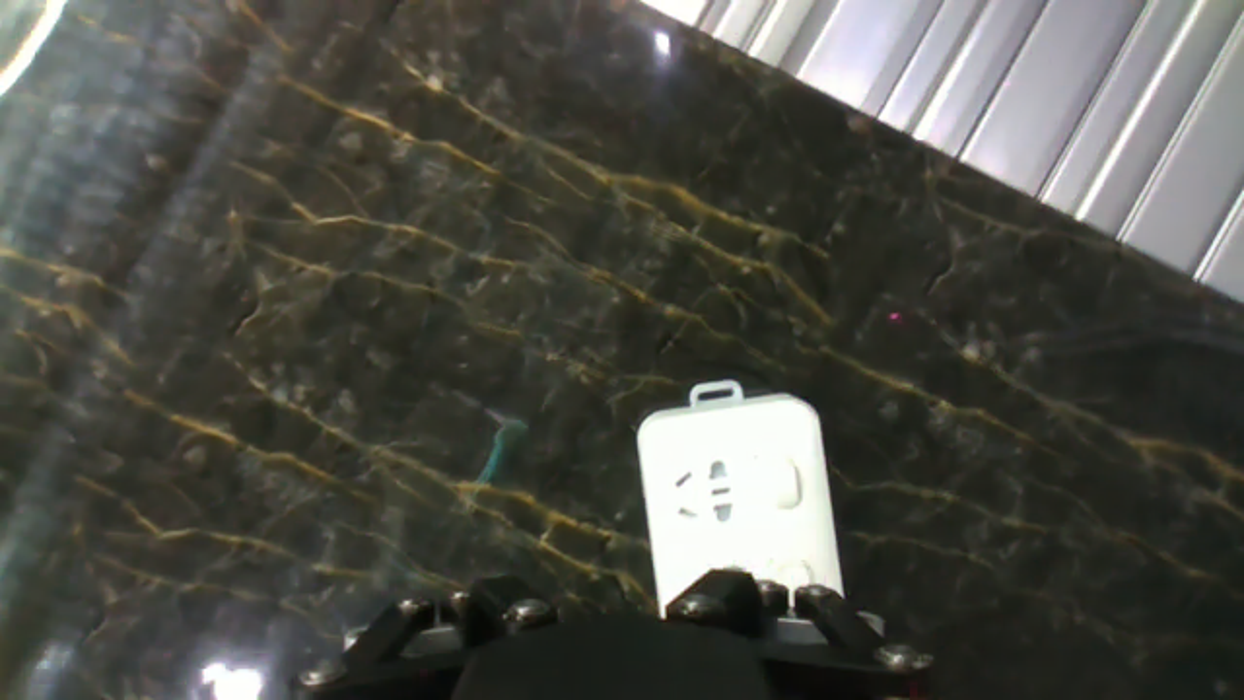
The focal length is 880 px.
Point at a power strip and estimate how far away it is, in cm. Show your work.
Position in the image: (731, 450)
Endpoints: (645, 506), (826, 481)
Span in the image = √((826 − 645)² + (506 − 481)²) = 183 px
Real span ≈ 7.3 cm
Depth = focal length × real span ÷ span in the image = 880 × 7.3 ÷ 183 = 35.1 cm
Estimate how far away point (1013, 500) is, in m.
0.38
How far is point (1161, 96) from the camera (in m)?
0.39
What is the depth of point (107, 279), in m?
0.37
